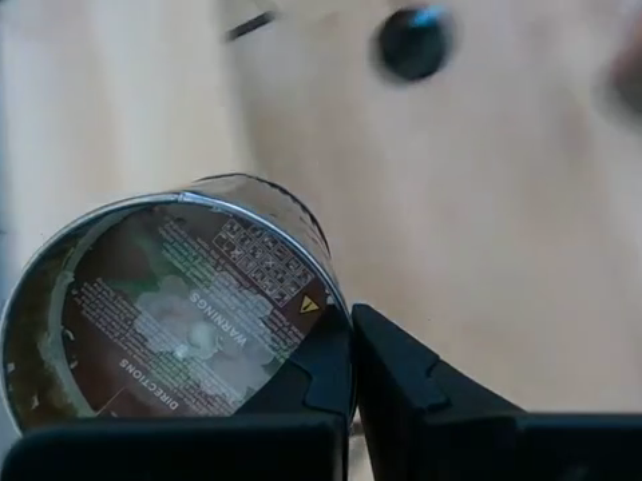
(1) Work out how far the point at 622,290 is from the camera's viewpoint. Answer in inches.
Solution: I'd say 12.3 inches.
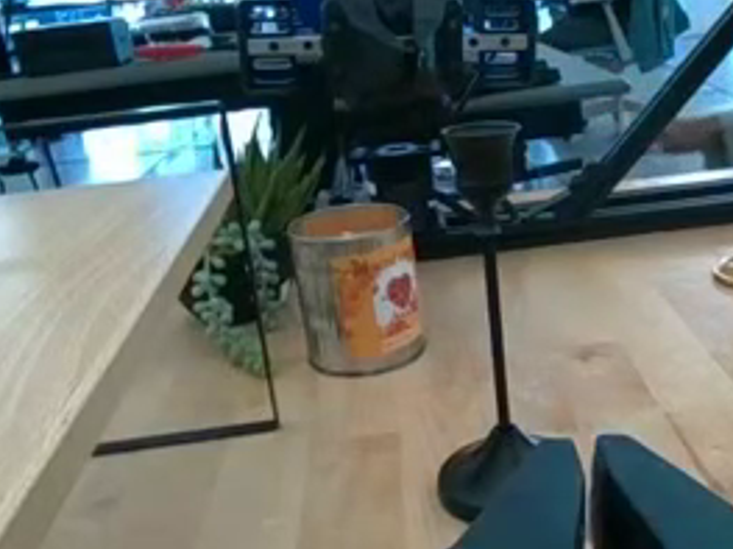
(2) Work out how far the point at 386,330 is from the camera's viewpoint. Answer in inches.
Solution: I'd say 21.9 inches.
